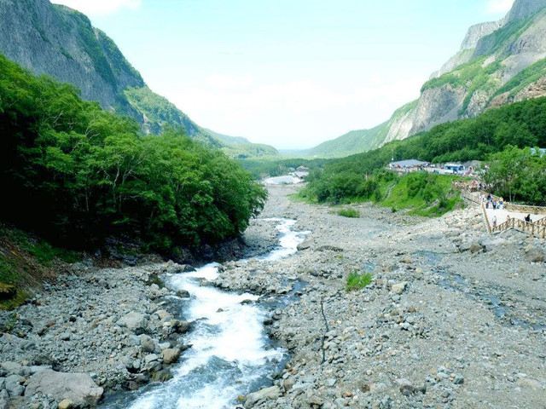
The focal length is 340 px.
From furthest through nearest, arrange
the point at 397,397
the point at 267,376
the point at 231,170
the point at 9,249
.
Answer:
the point at 231,170 > the point at 9,249 > the point at 267,376 > the point at 397,397

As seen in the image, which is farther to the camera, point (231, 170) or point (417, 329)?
point (231, 170)

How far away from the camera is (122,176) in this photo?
33.7 m

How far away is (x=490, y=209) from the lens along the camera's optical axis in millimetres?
47906

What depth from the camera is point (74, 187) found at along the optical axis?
28219 millimetres

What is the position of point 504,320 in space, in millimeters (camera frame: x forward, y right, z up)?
(19641, 13261, -6667)

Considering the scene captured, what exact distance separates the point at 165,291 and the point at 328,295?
13182mm

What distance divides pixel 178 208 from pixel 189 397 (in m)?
25.9

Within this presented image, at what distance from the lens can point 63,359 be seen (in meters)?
16.7

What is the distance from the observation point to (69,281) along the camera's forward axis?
1009 inches

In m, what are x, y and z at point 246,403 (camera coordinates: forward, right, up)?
(14.60, -1.11, -8.48)

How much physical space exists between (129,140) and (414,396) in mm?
28650

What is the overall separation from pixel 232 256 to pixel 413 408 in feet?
112

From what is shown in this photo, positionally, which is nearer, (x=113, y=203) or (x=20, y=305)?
(x=20, y=305)

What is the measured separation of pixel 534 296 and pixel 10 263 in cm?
3522

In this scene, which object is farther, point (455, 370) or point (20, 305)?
point (20, 305)

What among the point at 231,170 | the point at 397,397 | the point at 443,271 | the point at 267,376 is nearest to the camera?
the point at 397,397

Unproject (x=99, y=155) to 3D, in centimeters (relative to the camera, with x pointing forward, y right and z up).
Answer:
(2906, -1471, 416)

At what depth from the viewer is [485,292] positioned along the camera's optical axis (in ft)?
81.7

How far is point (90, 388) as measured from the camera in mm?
14969

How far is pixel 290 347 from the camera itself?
64.9 ft

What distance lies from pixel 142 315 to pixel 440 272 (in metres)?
24.6

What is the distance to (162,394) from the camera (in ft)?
51.1
